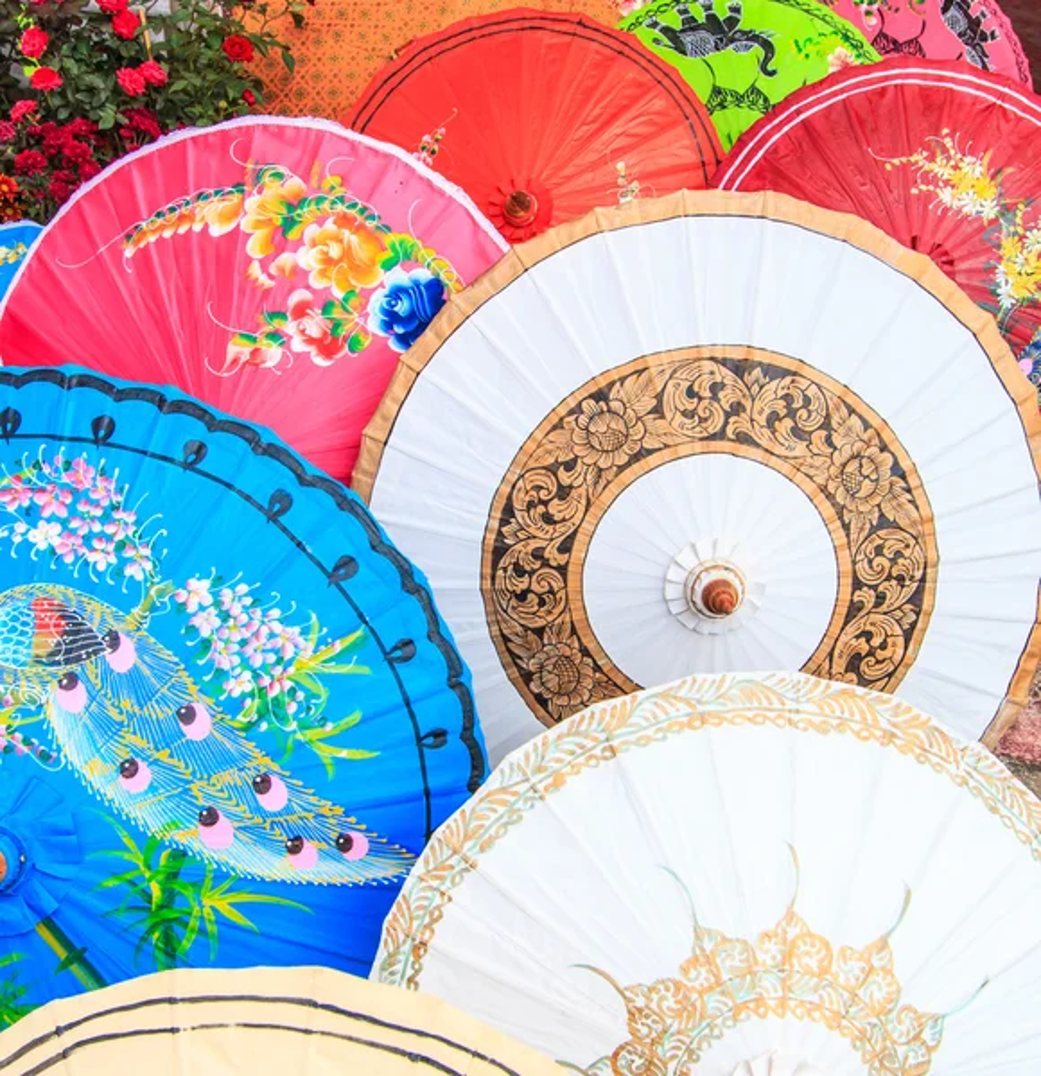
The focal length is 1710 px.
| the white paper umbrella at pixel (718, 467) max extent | 80 centimeters |
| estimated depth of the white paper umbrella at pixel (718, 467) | 202 centimeters |
